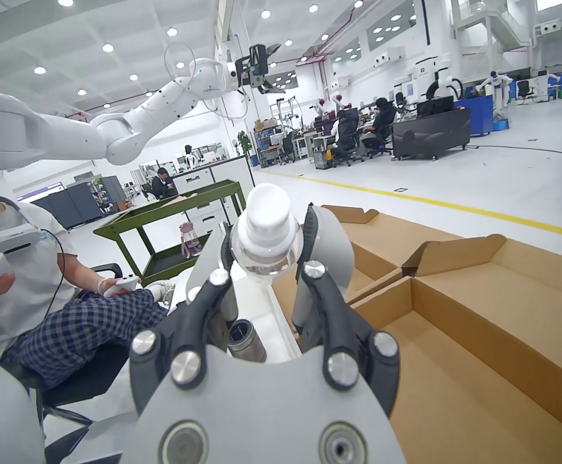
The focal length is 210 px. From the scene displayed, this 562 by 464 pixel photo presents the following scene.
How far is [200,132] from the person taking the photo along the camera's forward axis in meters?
6.134

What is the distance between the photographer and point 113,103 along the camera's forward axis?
6.049 meters

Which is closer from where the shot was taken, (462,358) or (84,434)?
(462,358)

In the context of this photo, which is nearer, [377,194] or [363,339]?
[363,339]

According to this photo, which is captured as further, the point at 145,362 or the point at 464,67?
the point at 464,67

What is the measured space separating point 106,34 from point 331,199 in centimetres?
510.4

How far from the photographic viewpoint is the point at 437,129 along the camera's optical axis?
9.413 feet

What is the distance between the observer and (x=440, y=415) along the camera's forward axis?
21.2 centimetres

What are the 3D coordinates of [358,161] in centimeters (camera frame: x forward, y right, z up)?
(438.2, 183.5, 131.2)

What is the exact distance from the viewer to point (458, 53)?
4252mm

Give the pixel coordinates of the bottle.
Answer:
(268, 206)

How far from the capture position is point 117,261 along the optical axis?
9.222ft

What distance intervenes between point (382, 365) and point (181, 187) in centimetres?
221.8

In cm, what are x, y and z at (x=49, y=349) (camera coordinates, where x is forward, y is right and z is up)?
(42.5, -48.5, -27.8)

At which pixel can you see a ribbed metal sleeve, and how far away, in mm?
(246,340), 315 mm

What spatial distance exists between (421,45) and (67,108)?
935.3cm

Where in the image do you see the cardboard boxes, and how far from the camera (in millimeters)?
(461, 316), 257 millimeters

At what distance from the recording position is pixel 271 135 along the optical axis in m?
6.140

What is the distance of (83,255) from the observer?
3.326 meters

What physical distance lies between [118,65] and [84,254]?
14.536 feet
